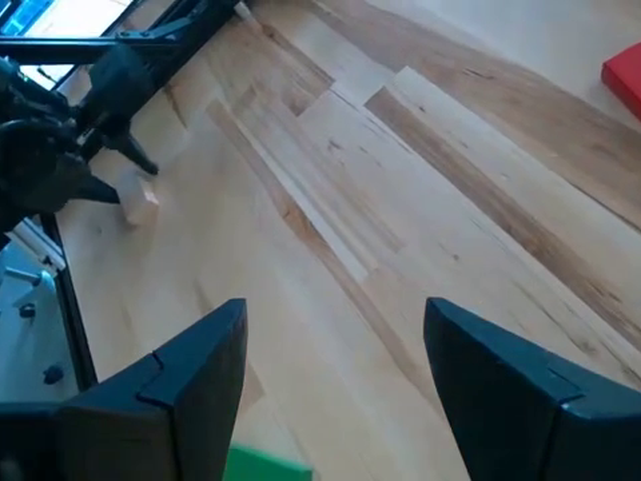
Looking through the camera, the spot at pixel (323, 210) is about 32.1 centimetres away.
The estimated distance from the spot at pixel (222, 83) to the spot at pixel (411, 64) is 19.4 centimetres.
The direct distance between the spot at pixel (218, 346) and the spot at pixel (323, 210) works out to 24.8 centimetres.
